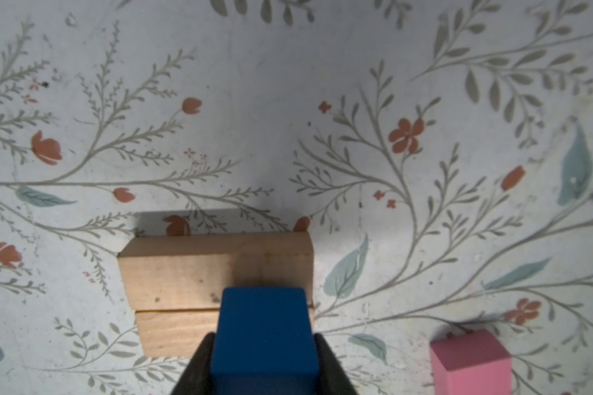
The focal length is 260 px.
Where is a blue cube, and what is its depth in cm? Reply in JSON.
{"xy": [264, 357], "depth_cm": 7.4}
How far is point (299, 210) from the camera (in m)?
0.109
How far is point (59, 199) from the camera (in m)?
0.107
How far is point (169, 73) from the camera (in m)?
0.091
